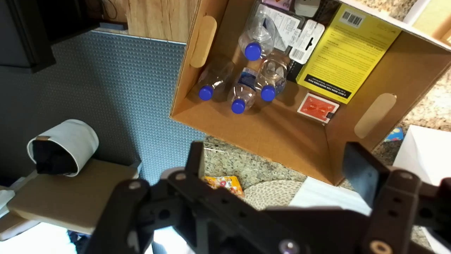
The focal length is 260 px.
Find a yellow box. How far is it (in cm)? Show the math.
Pixel: (348, 53)
Edge pixels: (320, 38), (372, 70)
Size in pixels = √((372 - 320)² + (70 - 38)²) = 61 px
Physical size ≈ 14.2 cm
Depth = focal length × physical size / size in pixels = 260 × 14.2 / 61 = 60.5 cm
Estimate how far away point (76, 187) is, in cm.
200.8
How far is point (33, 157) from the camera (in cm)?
187.8
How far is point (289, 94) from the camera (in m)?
0.71
